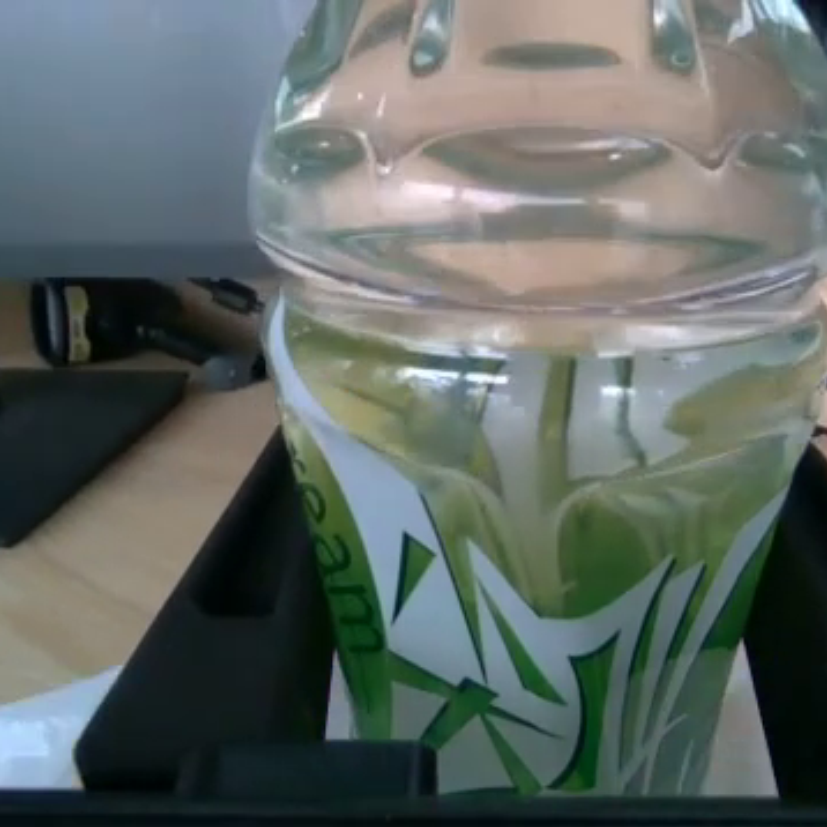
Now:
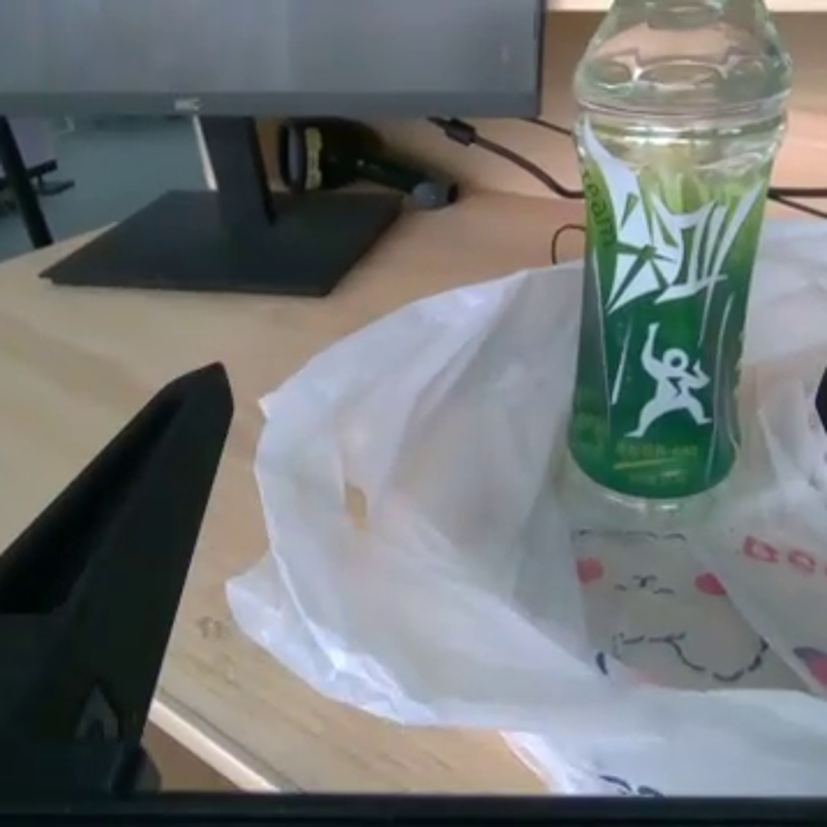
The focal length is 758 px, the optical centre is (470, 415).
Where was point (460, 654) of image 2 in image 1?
out of view
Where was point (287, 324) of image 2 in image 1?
out of view
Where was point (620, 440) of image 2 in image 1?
out of view
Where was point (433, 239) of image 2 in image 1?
[216, 440]
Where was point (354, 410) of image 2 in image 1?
out of view
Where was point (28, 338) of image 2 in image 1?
out of view
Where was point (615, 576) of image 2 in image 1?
out of view
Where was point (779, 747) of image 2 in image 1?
out of view
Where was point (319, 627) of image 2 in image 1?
out of view
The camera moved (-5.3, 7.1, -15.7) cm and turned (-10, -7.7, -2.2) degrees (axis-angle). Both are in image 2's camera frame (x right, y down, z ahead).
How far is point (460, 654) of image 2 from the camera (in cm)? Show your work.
In image 1: out of view, so can't triangulate
Estimated depth ≈ 19.9 cm
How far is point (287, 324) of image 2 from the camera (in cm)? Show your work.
In image 1: out of view, so can't triangulate
Estimated depth ≈ 48.4 cm
